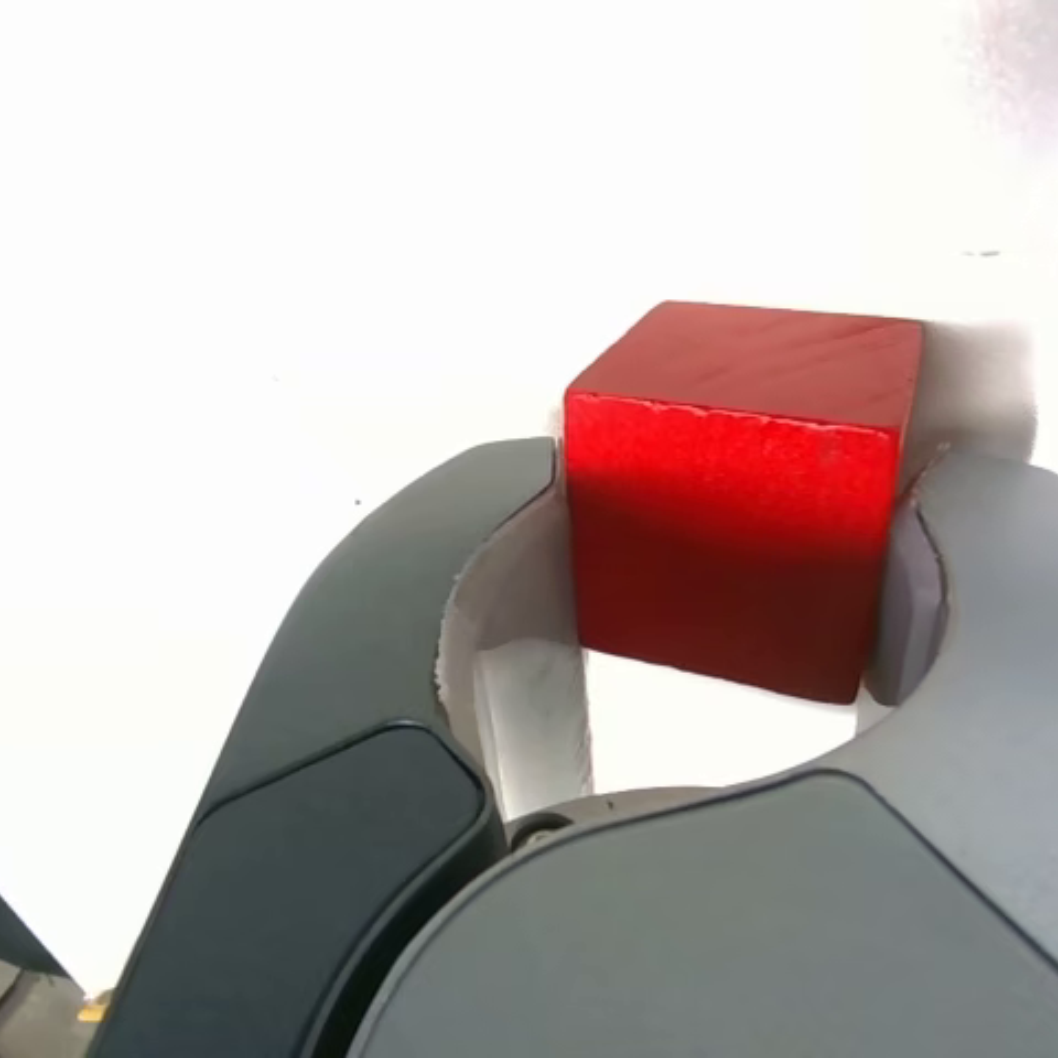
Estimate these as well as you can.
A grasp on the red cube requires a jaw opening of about 3.9 cm.
